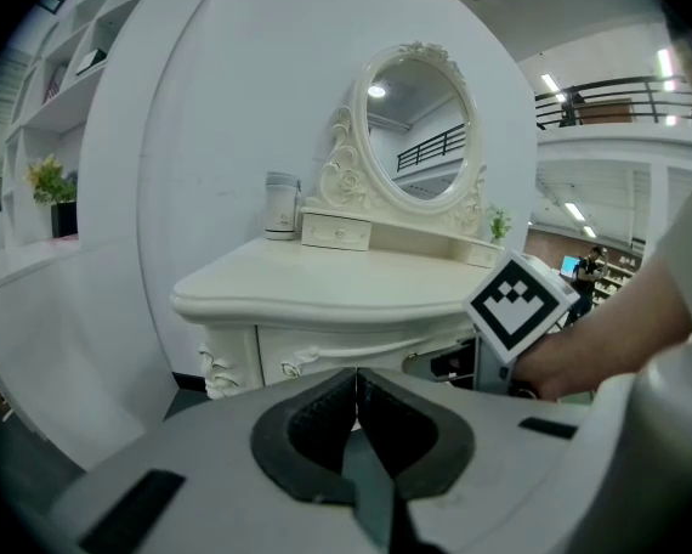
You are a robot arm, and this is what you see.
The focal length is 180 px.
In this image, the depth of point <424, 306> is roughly 190mm.
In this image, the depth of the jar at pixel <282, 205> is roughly 447mm.
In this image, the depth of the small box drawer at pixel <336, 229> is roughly 432mm.
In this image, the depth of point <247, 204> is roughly 500mm.
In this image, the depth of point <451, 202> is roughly 595mm.
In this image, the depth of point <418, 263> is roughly 444mm.
